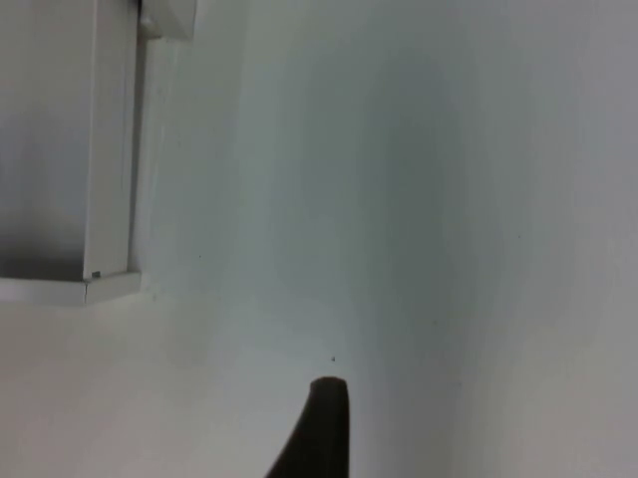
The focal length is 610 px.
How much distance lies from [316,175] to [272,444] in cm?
16.2

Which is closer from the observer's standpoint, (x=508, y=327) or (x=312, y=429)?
(x=312, y=429)

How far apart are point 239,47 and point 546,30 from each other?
0.614ft

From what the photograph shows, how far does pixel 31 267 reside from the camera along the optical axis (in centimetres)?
37.2

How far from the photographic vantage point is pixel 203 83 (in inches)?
14.90

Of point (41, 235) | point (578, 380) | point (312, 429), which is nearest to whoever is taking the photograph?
point (312, 429)

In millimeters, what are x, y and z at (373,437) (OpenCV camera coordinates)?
(32, 105, 352)

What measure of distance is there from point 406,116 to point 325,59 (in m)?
0.061

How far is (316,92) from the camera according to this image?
37.4 centimetres

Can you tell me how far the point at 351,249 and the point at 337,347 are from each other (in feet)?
0.193

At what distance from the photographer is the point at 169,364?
362 mm

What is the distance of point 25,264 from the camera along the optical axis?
14.67 inches

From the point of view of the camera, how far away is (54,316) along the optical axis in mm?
368

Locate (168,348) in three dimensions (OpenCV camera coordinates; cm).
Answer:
(-8.9, 5.5, 36.3)

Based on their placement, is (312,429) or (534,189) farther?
(534,189)

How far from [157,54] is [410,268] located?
8.10 inches

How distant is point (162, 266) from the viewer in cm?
36.8

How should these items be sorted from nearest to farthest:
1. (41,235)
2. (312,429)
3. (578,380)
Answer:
(312,429)
(578,380)
(41,235)

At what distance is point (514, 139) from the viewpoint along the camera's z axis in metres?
0.365

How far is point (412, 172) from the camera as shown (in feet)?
1.202

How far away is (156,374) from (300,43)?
0.220 meters

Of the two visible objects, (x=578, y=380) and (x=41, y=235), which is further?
(x=41, y=235)

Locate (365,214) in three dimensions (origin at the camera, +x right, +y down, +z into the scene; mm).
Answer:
(29, -25, 365)
